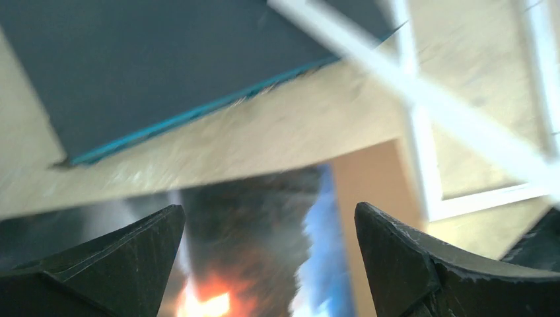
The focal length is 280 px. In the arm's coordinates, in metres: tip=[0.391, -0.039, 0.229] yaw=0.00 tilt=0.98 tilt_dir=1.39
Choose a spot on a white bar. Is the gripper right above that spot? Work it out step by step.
White bar: pixel (327, 26)
Going straight down, the gripper lands at: (231, 201)
Gap right in the image ≈ 0.115 m
Gap up in the image ≈ 0.233 m
Image right, in the arm's axes = (cos(yaw), sin(yaw)) = (cos(0.00), sin(0.00)) = (1.000, 0.000)
Image up, in the arm's axes = (-sin(yaw), cos(yaw)) = (0.000, 1.000)
Move = gap right · image right + gap up · image up = 0.115 · (1.000, 0.000) + 0.233 · (0.000, 1.000) = (0.115, 0.233) m
Target = tip + move = (0.391, -0.039) + (0.115, 0.233) = (0.506, 0.194) m
Length of the move = √(0.115² + 0.233²) = 0.260 m
Lined up (within 0.02 m)? 0.260 ≥ 0.02, so no
